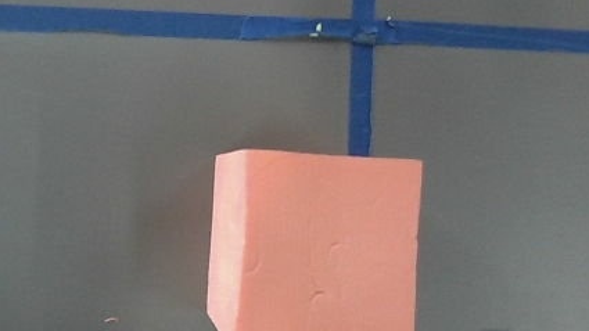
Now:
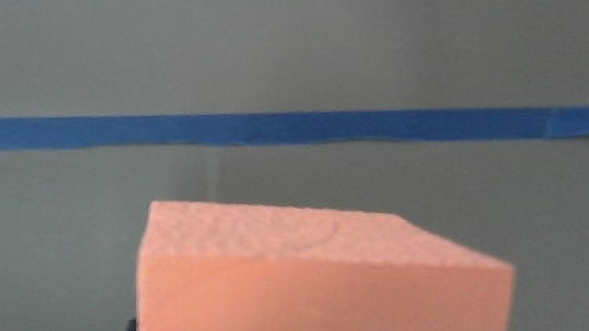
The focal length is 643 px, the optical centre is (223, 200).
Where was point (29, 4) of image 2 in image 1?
out of view
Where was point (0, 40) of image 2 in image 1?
out of view
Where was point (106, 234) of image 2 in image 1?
out of view
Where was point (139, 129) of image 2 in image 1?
out of view
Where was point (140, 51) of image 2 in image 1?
out of view
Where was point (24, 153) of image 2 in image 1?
out of view
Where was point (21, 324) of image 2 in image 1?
out of view
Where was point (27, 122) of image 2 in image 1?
out of view
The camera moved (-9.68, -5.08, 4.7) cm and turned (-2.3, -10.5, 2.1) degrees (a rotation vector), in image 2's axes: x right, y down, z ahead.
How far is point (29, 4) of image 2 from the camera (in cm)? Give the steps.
Match in image 1: out of view, so can't triangulate
Estimated depth ≈ 20.4 cm
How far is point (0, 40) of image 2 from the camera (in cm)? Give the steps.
Match in image 1: out of view, so can't triangulate
Estimated depth ≈ 20.5 cm
